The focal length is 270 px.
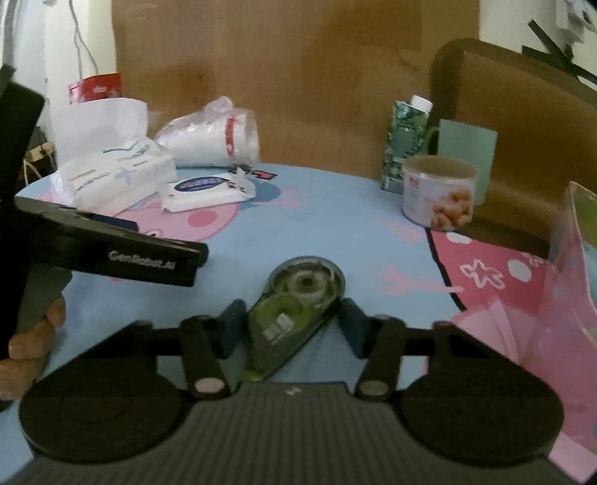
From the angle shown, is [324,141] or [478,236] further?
[324,141]

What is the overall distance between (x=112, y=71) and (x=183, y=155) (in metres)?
0.407

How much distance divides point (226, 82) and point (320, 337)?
1.455ft

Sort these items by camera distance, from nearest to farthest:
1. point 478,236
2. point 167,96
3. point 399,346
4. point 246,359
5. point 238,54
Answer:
point 399,346
point 246,359
point 478,236
point 238,54
point 167,96

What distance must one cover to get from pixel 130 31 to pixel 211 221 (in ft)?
1.750

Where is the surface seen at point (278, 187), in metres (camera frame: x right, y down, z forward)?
(-0.016, -0.054, 0.313)

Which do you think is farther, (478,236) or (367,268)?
(478,236)

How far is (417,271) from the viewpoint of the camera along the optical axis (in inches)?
7.29

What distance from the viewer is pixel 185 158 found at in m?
0.360

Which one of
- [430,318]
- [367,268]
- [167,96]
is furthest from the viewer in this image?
[167,96]

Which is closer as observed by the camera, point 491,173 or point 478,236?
point 478,236

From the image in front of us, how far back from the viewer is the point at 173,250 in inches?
4.63

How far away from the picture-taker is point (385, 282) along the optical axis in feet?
0.579

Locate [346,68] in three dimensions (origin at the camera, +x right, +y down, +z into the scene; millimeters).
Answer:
(77, -238, 337)

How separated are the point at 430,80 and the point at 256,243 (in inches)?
12.74

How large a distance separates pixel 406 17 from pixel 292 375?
1.362 feet

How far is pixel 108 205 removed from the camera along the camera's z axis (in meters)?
0.241

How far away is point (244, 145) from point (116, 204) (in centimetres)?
18.0

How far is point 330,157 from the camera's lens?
0.412 meters

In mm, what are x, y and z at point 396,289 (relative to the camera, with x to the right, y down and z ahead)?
(69, 36, 170)

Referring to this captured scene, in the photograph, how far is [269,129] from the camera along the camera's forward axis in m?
0.429

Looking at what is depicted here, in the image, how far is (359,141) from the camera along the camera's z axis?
386 mm
